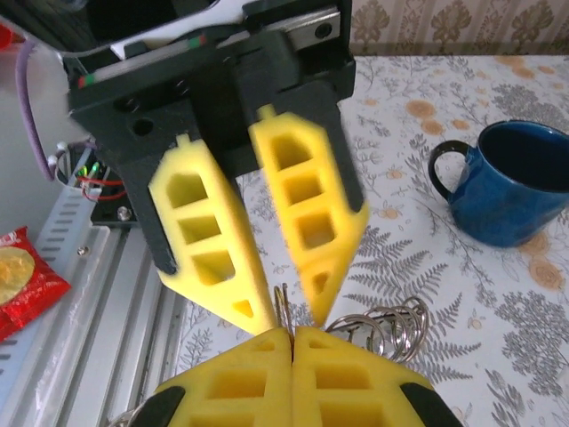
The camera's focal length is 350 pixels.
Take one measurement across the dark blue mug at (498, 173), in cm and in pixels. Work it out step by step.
Actual size ≈ 11.2 cm
Edges: (498, 123), (498, 245)
Size in the image = 245 - 123 = 122 px
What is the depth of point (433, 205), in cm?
36.0
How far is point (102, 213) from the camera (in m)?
0.34
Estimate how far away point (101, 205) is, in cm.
34.8
